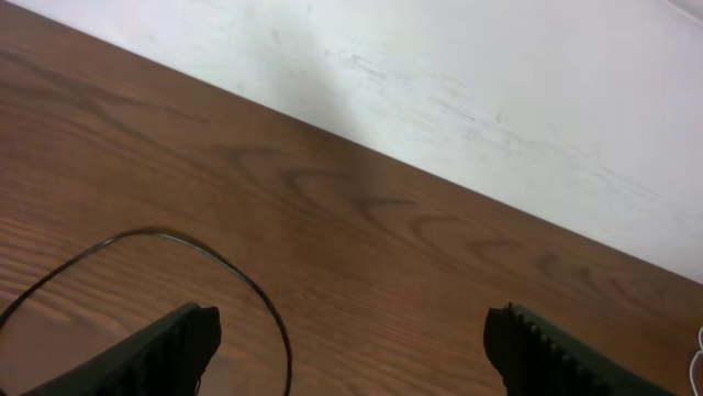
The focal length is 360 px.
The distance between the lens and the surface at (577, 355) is 66 millimetres.
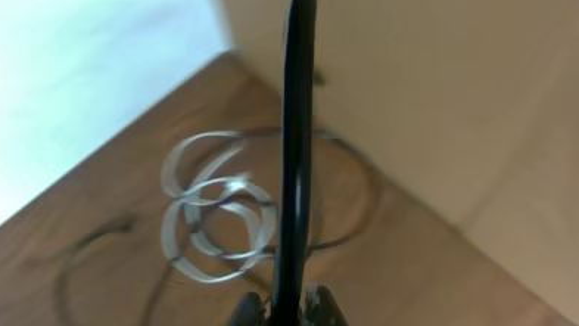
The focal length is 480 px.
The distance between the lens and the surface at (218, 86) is 693 millimetres.
